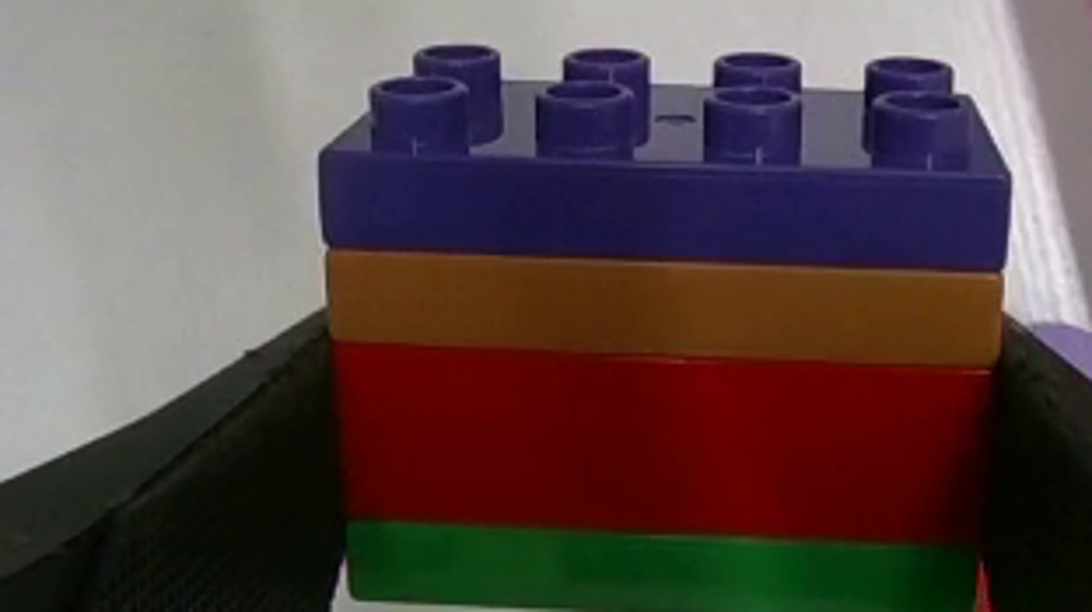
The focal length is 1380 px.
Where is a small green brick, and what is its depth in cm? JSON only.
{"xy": [400, 557], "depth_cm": 13.7}
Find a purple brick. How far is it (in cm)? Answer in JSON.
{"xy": [750, 173], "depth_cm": 12.3}
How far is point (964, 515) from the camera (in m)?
0.133
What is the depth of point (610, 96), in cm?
13.1
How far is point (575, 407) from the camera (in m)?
0.131
